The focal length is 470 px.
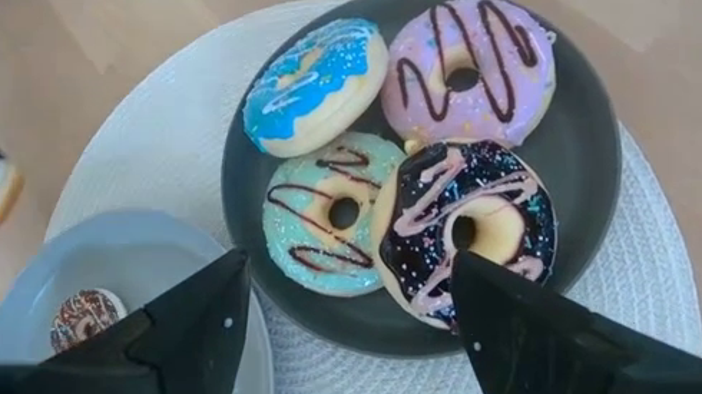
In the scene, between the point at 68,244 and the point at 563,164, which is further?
the point at 68,244

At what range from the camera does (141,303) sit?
0.880 feet

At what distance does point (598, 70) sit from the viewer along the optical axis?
0.249m

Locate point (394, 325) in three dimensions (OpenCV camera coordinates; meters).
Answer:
(0.020, 0.061, 0.221)

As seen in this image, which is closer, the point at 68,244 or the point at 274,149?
the point at 274,149

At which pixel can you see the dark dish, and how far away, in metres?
(585, 161), 0.226 metres

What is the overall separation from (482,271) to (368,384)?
0.155 meters

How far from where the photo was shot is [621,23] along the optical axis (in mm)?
253

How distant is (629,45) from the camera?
9.79 inches

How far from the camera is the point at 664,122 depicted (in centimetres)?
23.4

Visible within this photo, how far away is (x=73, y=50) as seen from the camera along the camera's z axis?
0.351m

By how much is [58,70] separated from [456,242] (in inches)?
13.17

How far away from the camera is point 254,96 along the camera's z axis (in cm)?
23.9

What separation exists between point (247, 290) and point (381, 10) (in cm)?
22.2

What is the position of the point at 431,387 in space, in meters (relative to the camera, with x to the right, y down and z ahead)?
(0.038, 0.090, 0.222)

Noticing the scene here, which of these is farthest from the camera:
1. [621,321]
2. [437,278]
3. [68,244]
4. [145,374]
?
[68,244]

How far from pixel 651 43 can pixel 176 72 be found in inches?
11.03

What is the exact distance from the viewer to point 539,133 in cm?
23.7
